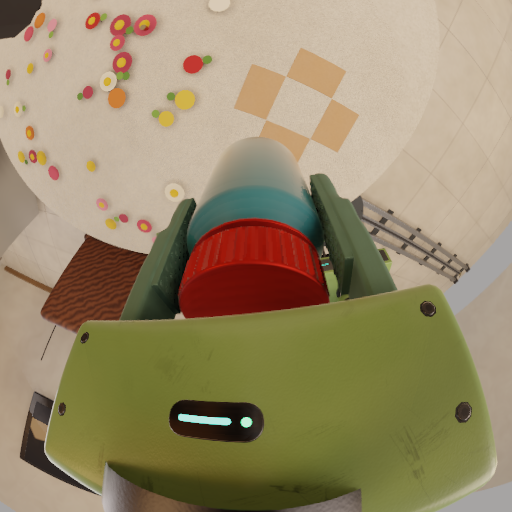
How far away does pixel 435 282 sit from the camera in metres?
2.164

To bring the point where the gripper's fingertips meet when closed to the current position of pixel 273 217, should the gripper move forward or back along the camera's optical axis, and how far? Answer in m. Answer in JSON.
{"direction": "back", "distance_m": 0.053}

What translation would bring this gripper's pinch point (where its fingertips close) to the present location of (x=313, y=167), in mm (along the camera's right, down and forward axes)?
(167, -217, 469)

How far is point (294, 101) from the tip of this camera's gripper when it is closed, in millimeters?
501

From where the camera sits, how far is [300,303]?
3.18 inches

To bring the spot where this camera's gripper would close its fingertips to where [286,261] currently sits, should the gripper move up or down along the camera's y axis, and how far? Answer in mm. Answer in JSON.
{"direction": "down", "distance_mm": 40}

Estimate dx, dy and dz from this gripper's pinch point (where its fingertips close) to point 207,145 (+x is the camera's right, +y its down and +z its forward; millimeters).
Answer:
(-132, -265, 427)

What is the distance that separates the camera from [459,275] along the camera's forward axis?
2090 millimetres

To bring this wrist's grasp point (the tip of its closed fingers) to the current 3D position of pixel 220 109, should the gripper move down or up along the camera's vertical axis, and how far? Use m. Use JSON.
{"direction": "up", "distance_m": 0.338}

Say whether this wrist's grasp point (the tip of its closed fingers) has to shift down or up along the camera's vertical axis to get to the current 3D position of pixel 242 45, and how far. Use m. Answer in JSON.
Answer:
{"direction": "up", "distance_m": 0.463}

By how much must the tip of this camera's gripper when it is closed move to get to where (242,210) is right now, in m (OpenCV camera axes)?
(-0.004, 0.020, -0.053)

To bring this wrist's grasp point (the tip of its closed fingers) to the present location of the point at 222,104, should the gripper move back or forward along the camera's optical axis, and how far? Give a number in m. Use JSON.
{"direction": "forward", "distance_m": 0.348}

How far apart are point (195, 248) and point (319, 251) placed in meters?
0.057

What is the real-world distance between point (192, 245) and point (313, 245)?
54mm

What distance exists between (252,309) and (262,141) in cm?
11.6

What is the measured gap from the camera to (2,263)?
2.049 metres

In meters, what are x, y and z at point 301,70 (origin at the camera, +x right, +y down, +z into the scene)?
(0.111, -0.453, 0.422)

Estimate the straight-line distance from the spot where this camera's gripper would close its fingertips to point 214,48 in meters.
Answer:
0.529

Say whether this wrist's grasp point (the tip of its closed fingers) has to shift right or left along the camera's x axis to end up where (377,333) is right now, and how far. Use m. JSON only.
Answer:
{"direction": "right", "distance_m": 0.026}

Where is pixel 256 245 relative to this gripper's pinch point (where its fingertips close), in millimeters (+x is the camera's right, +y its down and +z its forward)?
(2, 35, -68)
